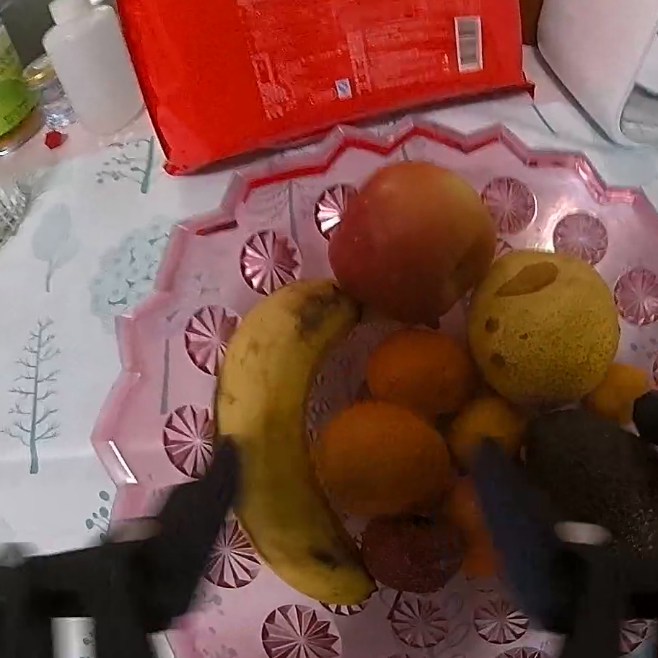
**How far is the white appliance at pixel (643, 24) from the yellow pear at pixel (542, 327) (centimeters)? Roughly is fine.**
around 25 cm

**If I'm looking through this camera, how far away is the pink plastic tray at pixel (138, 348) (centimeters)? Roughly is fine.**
around 15 cm

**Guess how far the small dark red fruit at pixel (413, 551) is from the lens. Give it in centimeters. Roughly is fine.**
around 14 cm

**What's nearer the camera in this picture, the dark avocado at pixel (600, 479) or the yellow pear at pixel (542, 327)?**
the dark avocado

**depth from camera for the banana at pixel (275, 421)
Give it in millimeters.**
around 145 mm

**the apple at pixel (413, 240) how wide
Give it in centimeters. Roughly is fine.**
around 7 cm

